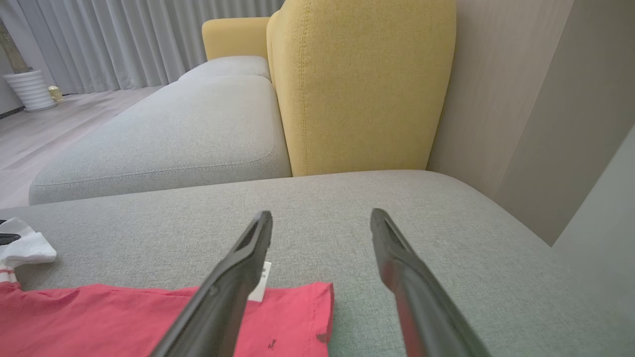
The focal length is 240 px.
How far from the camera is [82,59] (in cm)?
283.2

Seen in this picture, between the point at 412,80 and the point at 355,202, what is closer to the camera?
the point at 355,202

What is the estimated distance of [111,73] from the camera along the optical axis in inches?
117.00

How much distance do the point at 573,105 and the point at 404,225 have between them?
32.9 cm

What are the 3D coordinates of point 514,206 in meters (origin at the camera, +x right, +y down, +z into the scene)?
(0.362, 0.014, 0.442)

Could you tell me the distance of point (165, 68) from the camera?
3.049 m

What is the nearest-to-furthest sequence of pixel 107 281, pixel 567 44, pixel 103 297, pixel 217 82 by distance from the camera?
pixel 103 297
pixel 107 281
pixel 567 44
pixel 217 82

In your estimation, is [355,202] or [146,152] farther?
[146,152]

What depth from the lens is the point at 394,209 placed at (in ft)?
1.018

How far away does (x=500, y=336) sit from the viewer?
0.181 metres

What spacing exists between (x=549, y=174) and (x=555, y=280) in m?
0.283

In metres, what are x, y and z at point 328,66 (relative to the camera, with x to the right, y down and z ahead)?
(0.017, -0.218, 0.399)

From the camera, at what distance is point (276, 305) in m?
0.192

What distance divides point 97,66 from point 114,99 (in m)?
0.801

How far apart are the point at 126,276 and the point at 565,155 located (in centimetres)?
63.5

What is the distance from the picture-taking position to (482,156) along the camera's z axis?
432 mm

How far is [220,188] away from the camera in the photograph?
1.220ft
